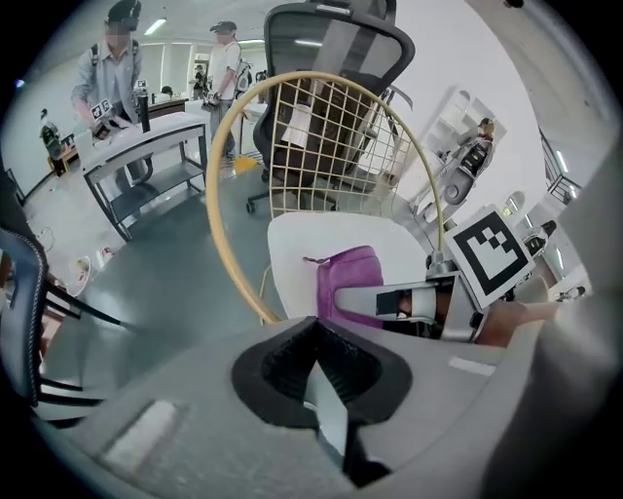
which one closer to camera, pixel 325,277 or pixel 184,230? Pixel 325,277.
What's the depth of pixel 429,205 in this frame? Around 1764mm.
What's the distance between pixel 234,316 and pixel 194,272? Around 274mm.
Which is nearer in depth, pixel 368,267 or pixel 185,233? Pixel 368,267.
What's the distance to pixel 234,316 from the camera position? Around 503mm.
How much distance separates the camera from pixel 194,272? Around 545mm.
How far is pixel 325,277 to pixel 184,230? Around 859mm.
